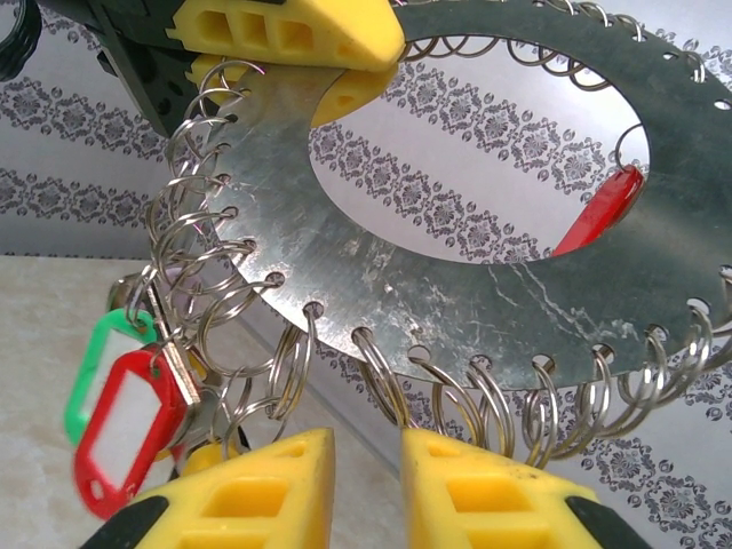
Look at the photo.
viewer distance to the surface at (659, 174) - 4.8 inches
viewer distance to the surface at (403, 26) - 6.1 inches
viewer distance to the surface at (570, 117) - 21.9 inches
